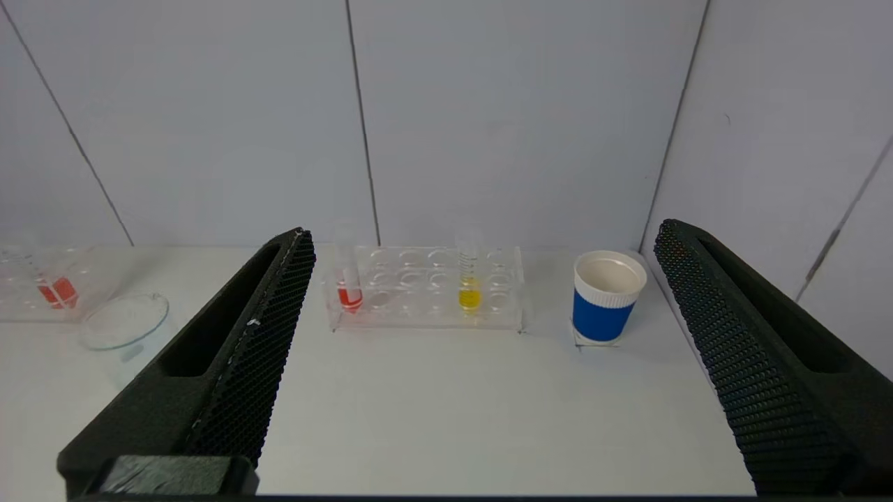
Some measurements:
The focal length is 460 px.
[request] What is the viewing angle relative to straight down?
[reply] about 53 deg
